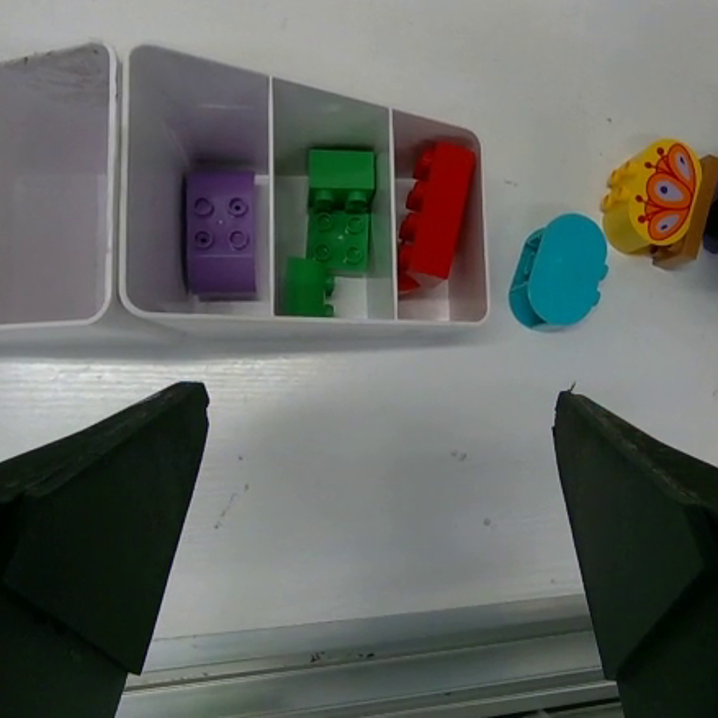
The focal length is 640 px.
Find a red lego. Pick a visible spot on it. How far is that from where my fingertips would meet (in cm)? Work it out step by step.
Where the fingertips would meet: pixel (376, 403), depth: about 14.9 cm
Red lego: pixel (429, 231), depth: about 29.7 cm
Ahead = object depth - fingertip depth = 29.7 - 14.9 = 14.8 cm
Right of the fingertips: about 1.9 cm
Down from the fingertips: about -6.3 cm
Total distance = sqrt(ahead^2 + right^2 + down^2) = sqrt(14.8^2 + 1.9^2 + (-6.3)^2) = 16.2 cm
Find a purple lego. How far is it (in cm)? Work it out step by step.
Pixel: (218, 198)
Edges: (220, 172), (220, 298)
Size in pixels = 298 - 172 = 126 px
True size: about 6.1 cm
Depth = focal length * true size / size in pixels = 640 * 6.1 / 126 = 31.0 cm
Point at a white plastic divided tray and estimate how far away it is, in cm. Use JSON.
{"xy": [0, 166], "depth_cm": 22.6}
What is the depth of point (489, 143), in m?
0.378
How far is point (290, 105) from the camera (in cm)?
26.6
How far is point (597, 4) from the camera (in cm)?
39.9
